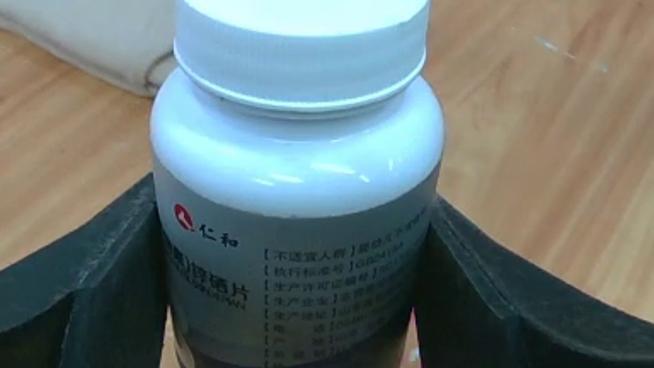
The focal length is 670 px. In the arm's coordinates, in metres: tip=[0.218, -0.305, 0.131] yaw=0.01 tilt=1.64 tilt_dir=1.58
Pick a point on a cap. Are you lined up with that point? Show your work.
Cap: pixel (298, 23)
Going straight down, the gripper lands at: (296, 197)
Gap right in the picture ≈ 0.002 m
Gap up in the picture ≈ -0.022 m, ignoring height (the point only appears above the landing spot because of the viewpoint)
Picture right, in the arm's axes = (cos(yaw), sin(yaw)) = (cos(0.01), sin(0.01)) = (1.000, 0.010)
Picture up, in the arm's axes = (-sin(yaw), cos(yaw)) = (-0.010, 1.000)
Move = gap right * picture right + gap up * picture up = 0.002 * (1.000, 0.010) + (-0.022) * (-0.010, 1.000) = (0.002, -0.022) m
New position = tip + move = (0.218, -0.305) + (0.002, -0.022) = (0.220, -0.327) m
Length of the move = sqrt(0.002^2 + (-0.022)^2) = 0.022 m
Lined up (within 0.02 m)? 0.022 >= 0.02, so no
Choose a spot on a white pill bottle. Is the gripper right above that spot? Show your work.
White pill bottle: pixel (298, 125)
Going straight down, the gripper lands at: (296, 197)
Gap right in the picture ≈ 0.002 m
Gap up in the picture ≈ -0.027 m, ignoring height (the point only appears above the landing spot because of the viewpoint)
Picture right, in the arm's axes = (cos(yaw), sin(yaw)) = (cos(0.01), sin(0.01)) = (1.000, 0.010)
Picture up, in the arm's axes = (-sin(yaw), cos(yaw)) = (-0.010, 1.000)
Move = gap right * picture right + gap up * picture up = 0.002 * (1.000, 0.010) + (-0.027) * (-0.010, 1.000) = (0.002, -0.027) m
New position = tip + move = (0.218, -0.305) + (0.002, -0.027) = (0.220, -0.332) m
Length of the move = sqrt(0.002^2 + (-0.027)^2) = 0.027 m
Lined up (within 0.02 m)? 0.027 >= 0.02, so no
